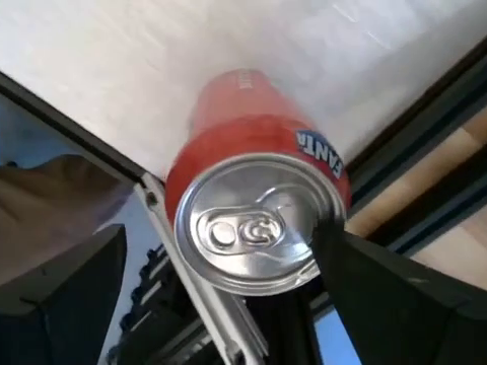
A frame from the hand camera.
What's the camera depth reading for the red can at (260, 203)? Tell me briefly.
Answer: 10.0 cm, roughly.
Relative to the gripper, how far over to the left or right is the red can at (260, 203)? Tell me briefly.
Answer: About 0.7 cm right, I think.
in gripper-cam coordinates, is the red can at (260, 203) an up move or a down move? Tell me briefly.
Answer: Go up.
